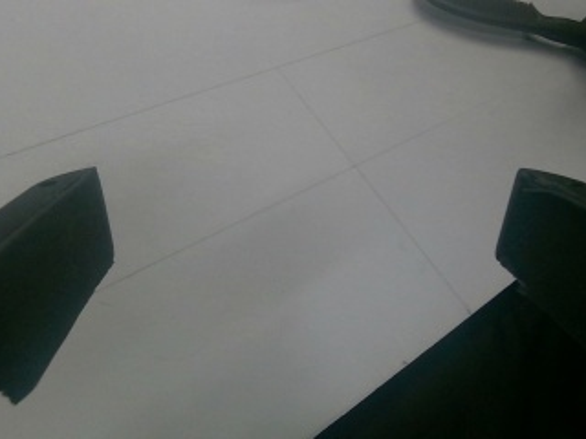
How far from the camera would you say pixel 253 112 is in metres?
0.256

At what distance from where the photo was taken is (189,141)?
235mm

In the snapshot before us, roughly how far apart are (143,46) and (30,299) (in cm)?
24.6

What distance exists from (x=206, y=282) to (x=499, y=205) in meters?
0.192

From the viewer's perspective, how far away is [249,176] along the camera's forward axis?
233 mm

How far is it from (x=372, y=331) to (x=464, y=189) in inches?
4.68

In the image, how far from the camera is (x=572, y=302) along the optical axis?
73mm

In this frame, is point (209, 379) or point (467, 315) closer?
point (209, 379)

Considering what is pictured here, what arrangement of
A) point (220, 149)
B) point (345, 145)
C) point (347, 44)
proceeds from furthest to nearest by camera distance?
point (347, 44) → point (345, 145) → point (220, 149)

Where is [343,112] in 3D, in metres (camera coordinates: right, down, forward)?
(0.034, -0.073, 0.272)

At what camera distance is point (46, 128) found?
21.9 cm

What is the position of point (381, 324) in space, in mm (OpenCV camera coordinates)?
(46, 55, 207)

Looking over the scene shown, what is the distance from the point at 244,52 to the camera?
11.00 inches

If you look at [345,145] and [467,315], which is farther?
[345,145]

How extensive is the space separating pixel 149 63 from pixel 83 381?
0.641ft

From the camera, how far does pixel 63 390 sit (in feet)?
0.535

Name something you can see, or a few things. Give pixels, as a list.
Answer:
- comb (497, 13)

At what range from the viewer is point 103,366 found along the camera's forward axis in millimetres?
170
